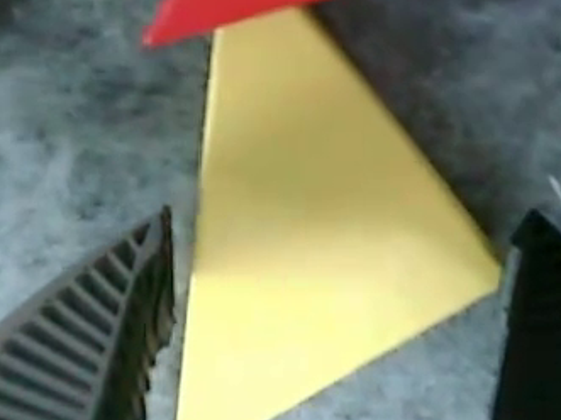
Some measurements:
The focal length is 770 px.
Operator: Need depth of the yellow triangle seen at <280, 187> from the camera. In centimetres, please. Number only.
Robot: 11.2
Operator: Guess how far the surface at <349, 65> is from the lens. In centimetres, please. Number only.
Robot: 10.4
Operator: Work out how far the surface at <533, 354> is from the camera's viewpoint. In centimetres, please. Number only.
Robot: 9.4
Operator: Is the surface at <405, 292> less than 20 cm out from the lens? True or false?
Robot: True
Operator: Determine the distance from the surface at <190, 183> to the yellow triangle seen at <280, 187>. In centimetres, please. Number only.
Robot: 1.3
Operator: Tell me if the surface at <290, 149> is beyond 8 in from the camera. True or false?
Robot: False
